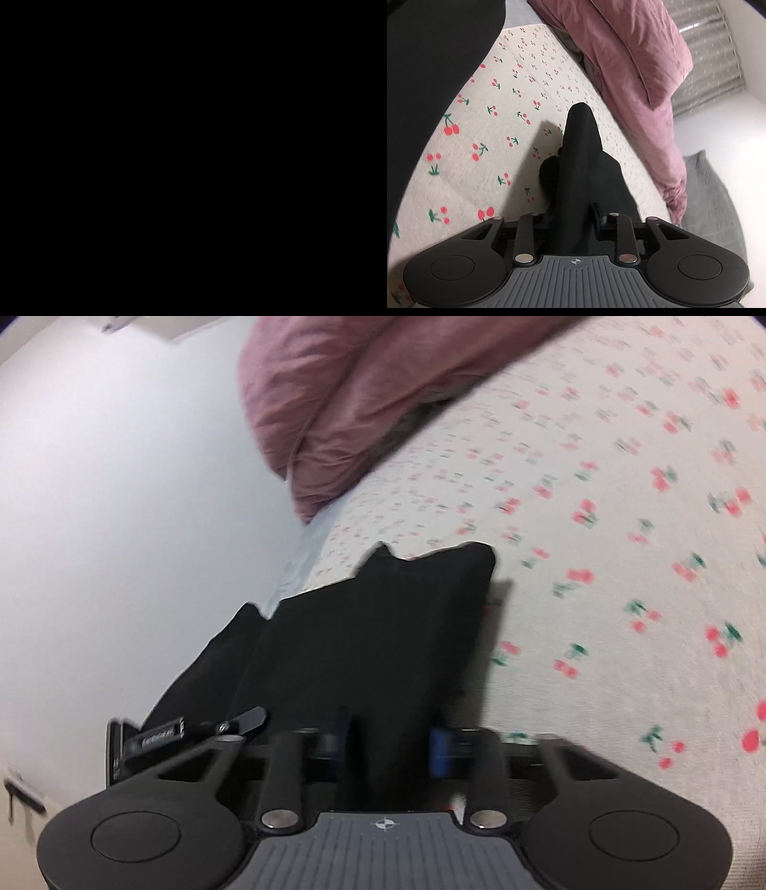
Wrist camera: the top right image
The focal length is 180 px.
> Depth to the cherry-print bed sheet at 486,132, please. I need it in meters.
About 0.124m from the camera.
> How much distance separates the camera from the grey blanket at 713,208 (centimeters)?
The camera is 125.1cm from the grey blanket at 713,208.
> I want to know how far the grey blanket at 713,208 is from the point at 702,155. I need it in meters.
0.703m or so.
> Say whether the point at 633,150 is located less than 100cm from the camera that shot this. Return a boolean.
True
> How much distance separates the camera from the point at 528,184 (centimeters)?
Depth: 14.7cm.
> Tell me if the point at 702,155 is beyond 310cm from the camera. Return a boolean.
False
